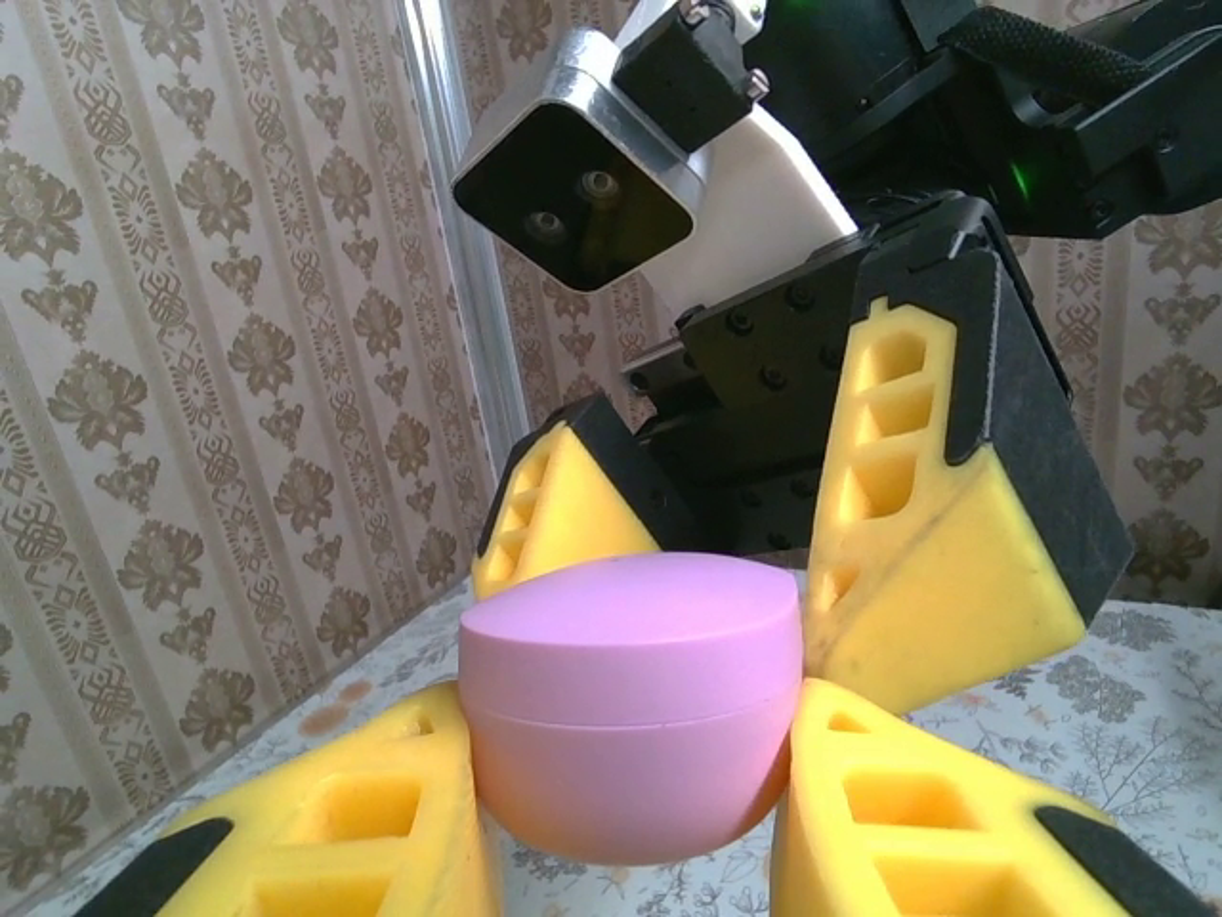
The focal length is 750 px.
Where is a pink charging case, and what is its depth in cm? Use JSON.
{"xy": [631, 679], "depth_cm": 7.2}
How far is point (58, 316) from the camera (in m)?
0.52
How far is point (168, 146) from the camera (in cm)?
58.1
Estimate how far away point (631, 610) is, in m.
0.08
